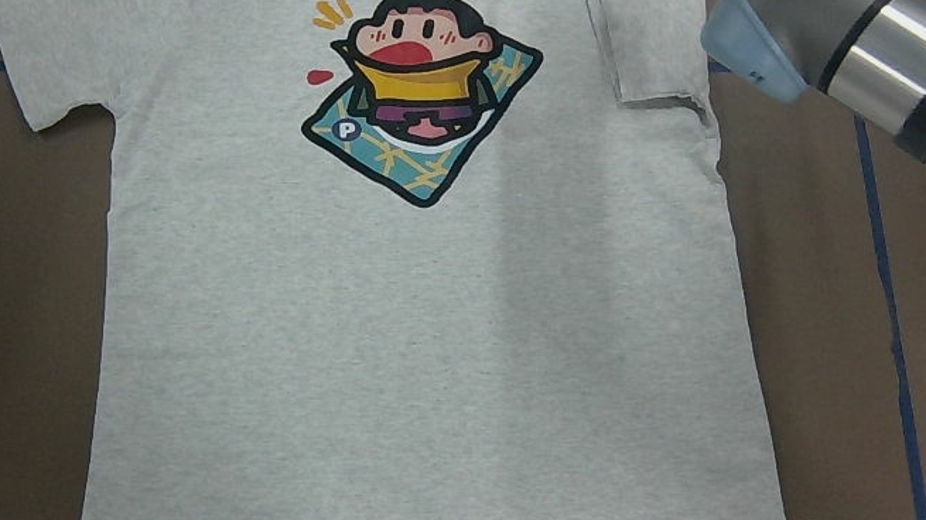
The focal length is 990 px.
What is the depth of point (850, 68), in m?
0.579
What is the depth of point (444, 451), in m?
0.776
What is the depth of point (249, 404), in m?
0.789
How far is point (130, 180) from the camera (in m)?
0.855
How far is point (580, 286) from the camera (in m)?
0.822
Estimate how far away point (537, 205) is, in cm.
85.3
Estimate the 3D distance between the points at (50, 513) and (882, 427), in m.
0.657
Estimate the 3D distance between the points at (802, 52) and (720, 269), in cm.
27.7
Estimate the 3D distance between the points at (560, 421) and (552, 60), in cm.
32.3
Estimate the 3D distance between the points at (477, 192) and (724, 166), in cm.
21.7
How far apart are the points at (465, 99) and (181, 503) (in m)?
0.411
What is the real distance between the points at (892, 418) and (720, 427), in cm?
13.9
